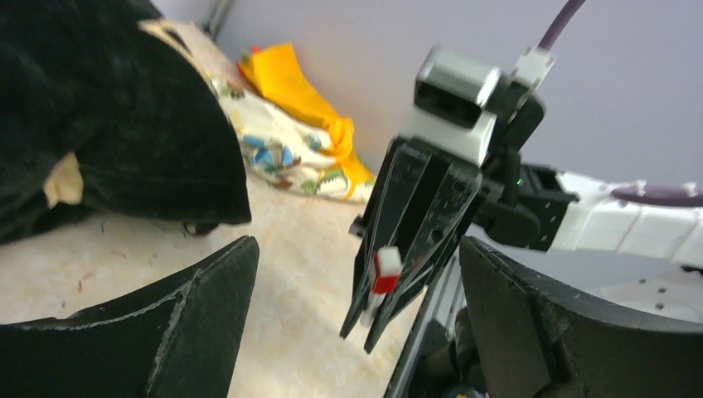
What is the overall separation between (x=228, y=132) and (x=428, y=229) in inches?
9.56

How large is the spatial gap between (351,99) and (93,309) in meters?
0.705

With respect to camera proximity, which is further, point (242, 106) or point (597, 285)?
point (597, 285)

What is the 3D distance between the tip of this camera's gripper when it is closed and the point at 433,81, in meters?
0.104

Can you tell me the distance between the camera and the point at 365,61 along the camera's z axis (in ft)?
2.310

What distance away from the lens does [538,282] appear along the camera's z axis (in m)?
0.095

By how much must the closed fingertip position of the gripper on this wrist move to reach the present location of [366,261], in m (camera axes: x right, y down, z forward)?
(0.006, 0.023, 0.097)

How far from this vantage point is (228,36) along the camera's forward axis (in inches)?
31.60

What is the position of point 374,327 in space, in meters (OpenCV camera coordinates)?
(0.010, 0.075, 0.210)

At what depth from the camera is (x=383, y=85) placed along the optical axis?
707 millimetres

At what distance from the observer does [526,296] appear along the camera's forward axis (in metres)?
0.089

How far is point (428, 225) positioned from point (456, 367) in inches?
12.12

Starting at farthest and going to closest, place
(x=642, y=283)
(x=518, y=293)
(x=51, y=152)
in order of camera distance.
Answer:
(x=642, y=283) > (x=51, y=152) > (x=518, y=293)

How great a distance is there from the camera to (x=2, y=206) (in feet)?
0.788

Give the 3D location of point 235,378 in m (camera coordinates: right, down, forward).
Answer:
(-0.120, 0.177, 0.352)

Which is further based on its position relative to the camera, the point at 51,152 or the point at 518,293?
the point at 51,152

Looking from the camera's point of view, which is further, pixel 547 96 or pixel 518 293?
pixel 547 96

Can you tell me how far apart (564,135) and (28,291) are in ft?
2.362

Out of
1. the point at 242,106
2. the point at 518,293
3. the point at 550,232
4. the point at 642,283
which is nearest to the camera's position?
the point at 518,293

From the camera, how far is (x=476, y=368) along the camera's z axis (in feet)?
1.372

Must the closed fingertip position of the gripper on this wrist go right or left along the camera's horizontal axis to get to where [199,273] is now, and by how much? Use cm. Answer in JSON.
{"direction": "left", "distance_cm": 4.5}

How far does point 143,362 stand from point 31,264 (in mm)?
339

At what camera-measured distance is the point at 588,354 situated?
0.212ft

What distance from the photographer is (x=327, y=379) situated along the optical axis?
1.355 ft

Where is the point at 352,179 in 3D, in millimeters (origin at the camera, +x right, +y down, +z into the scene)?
(-8, -35, 647)

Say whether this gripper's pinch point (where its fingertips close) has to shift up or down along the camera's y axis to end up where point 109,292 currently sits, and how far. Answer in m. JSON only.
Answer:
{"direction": "down", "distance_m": 0.068}

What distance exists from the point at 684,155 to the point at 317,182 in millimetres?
566
